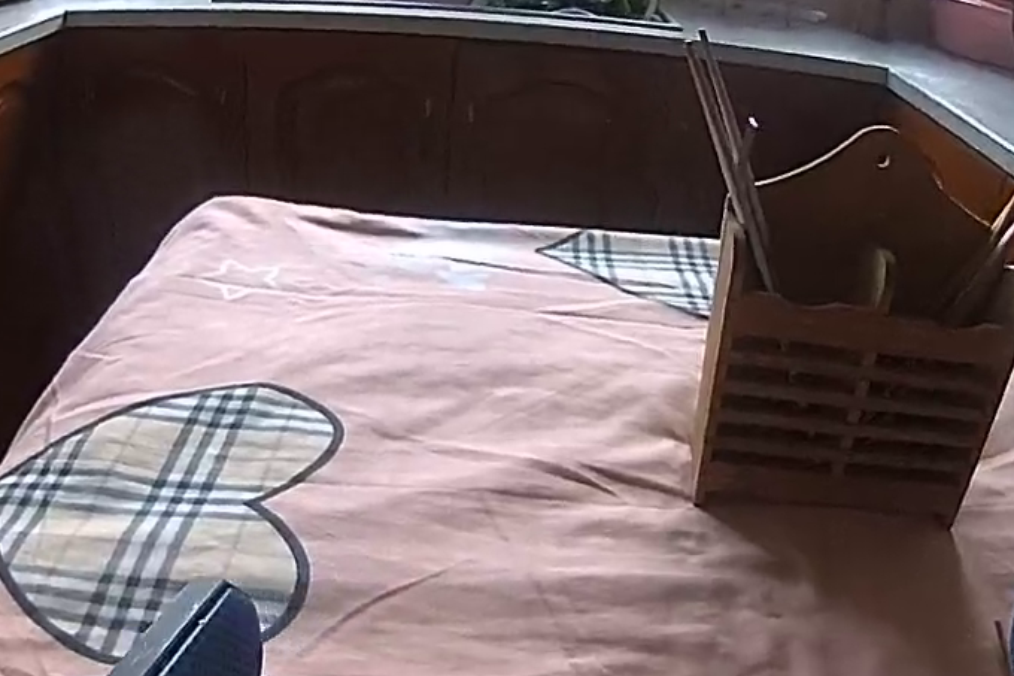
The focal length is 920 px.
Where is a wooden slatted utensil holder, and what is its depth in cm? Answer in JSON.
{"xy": [832, 397], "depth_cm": 42.3}
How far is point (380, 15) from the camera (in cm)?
135.6
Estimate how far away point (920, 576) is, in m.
0.413
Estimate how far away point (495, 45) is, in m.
1.407
